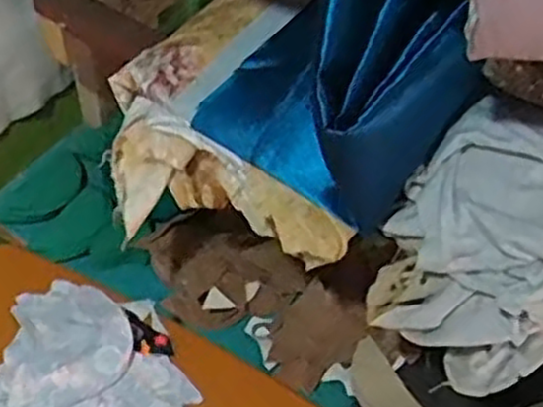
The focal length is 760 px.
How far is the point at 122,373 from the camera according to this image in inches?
26.53

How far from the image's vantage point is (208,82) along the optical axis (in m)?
0.650

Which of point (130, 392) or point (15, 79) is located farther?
point (15, 79)

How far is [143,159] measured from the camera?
687mm

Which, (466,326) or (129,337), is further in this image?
(129,337)

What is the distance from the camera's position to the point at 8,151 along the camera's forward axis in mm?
1049

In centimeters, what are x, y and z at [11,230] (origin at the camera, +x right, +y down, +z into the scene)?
(-31.7, 3.3, 91.8)

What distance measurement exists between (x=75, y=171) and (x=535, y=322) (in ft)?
2.053

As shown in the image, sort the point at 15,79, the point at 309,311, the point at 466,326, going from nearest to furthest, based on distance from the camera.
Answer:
the point at 466,326 → the point at 309,311 → the point at 15,79

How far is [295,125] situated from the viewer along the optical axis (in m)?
0.619

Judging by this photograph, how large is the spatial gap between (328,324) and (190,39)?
351 millimetres

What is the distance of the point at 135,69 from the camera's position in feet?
2.195

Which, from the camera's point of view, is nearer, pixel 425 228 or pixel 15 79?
pixel 425 228

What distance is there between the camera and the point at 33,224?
918mm

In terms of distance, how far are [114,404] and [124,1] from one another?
0.485 meters

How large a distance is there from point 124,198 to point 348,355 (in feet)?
0.977

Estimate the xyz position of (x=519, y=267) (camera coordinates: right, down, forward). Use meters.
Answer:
(0.176, 0.046, 0.537)

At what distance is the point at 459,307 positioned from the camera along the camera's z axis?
582 millimetres

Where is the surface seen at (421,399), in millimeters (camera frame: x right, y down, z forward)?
(158, 208, 790)

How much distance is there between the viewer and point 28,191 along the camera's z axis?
3.130 feet

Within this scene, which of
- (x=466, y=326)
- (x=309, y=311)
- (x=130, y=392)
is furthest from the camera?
(x=309, y=311)

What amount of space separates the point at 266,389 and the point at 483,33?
40.9cm

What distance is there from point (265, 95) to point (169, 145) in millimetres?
100
